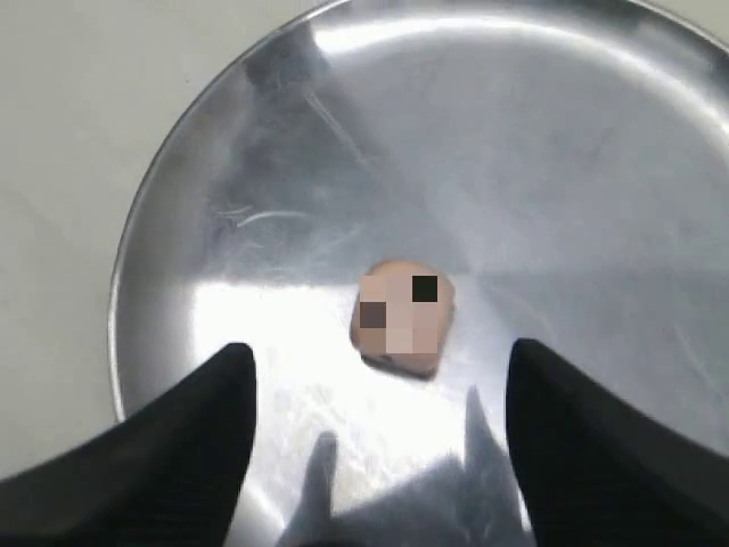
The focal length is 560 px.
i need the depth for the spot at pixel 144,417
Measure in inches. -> 3.3 in or so.
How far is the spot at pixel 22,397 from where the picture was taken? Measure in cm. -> 20.1 cm, roughly.
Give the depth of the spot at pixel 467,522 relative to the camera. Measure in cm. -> It's 17.5 cm away.
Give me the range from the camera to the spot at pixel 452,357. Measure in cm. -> Somewhere near 19.6 cm.
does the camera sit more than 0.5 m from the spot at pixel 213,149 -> no
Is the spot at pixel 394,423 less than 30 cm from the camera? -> yes
